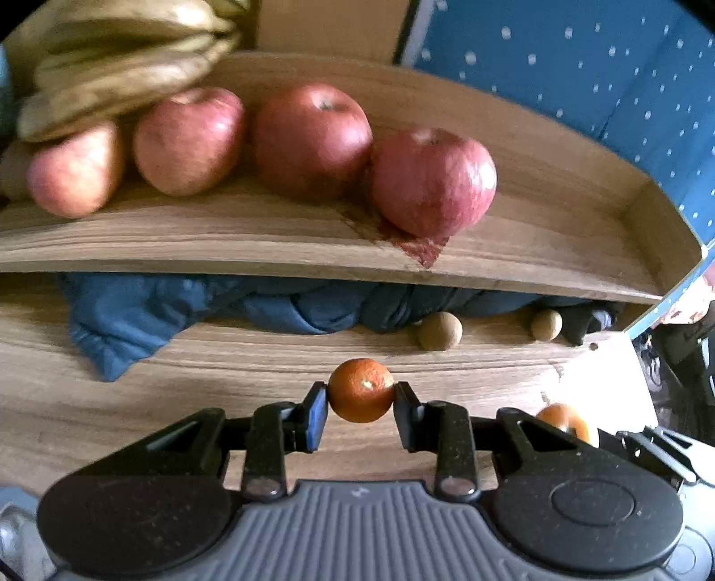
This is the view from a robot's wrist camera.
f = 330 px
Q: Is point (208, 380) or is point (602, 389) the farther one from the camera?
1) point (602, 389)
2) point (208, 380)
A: 1
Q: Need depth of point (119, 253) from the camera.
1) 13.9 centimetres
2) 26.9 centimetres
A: 1
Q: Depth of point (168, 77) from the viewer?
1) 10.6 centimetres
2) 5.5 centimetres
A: 1
